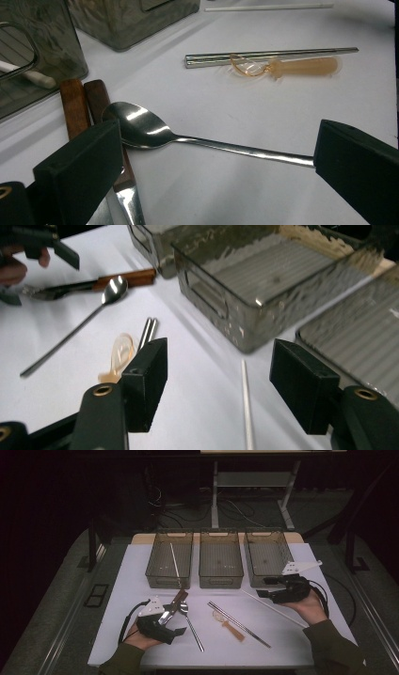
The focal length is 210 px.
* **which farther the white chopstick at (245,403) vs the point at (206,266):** the point at (206,266)
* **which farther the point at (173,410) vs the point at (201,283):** the point at (201,283)
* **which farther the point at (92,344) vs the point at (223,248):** the point at (223,248)
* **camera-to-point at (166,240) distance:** 28.4 cm
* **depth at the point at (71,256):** 28.3 cm
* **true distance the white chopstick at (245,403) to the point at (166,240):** 23.6 cm
